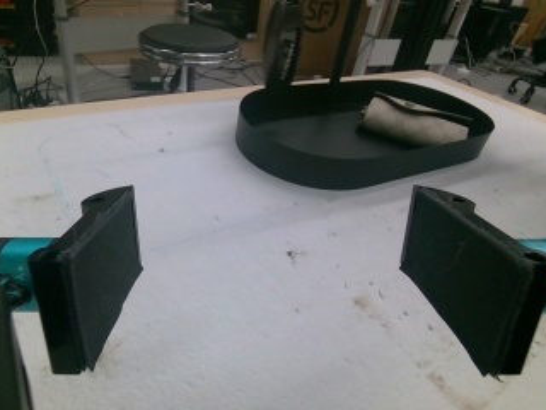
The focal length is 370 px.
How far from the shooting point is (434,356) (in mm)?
199

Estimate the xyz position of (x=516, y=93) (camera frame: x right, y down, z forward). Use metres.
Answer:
(1.990, -0.921, 3.223)

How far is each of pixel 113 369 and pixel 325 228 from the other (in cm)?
16.5

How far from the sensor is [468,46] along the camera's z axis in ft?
12.286

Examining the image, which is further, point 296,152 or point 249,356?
point 296,152

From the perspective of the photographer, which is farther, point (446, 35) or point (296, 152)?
point (446, 35)

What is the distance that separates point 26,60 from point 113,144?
240.6 centimetres

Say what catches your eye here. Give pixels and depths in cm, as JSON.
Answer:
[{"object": "tray", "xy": [321, 158], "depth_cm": 29.3}]

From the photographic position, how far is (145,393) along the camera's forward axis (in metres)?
0.156

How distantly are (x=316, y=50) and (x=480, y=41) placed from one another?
6.918 feet

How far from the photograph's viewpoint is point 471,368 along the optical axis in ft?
0.648

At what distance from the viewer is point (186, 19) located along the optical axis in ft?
5.848

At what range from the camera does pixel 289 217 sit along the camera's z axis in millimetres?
273

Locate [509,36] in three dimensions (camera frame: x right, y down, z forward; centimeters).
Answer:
(230.2, -164.9, 383.2)

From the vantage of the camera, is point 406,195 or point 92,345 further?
point 406,195

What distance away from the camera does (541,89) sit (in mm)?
3341

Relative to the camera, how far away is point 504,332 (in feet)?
0.243

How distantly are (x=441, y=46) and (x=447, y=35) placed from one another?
1.013ft
